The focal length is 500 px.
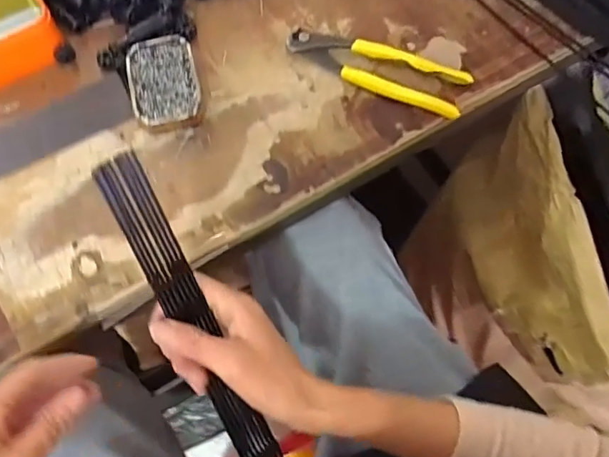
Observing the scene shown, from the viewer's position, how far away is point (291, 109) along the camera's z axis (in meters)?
0.454

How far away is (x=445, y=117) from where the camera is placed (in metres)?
0.448

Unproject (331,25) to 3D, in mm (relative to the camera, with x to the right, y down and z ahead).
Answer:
(24, -193, 480)

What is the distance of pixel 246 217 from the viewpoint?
16.52 inches

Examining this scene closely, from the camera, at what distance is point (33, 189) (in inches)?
16.51

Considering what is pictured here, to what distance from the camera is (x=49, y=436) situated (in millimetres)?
319

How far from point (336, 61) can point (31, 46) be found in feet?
0.920

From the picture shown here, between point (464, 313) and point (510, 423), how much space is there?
1.025 ft

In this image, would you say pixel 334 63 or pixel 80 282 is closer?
pixel 80 282

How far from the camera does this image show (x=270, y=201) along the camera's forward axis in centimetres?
42.5

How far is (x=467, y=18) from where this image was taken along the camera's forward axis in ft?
1.569

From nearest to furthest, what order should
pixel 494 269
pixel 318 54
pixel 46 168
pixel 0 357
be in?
pixel 0 357, pixel 46 168, pixel 318 54, pixel 494 269

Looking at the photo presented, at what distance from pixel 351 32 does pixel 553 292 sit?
32.7 centimetres

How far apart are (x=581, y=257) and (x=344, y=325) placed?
0.217 meters

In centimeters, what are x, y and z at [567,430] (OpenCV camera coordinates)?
(19.4, 15.0, 40.2)

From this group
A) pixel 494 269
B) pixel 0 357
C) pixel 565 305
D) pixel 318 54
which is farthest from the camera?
pixel 494 269

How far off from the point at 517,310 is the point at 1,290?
1.677 ft

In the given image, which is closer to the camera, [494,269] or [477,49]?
[477,49]

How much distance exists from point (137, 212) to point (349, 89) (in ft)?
0.799

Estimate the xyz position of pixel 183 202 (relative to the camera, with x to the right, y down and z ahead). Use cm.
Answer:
(-10.4, -2.3, 42.2)

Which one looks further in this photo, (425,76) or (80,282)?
(425,76)

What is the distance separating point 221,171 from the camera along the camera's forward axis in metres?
0.435

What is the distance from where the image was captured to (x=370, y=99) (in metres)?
0.459
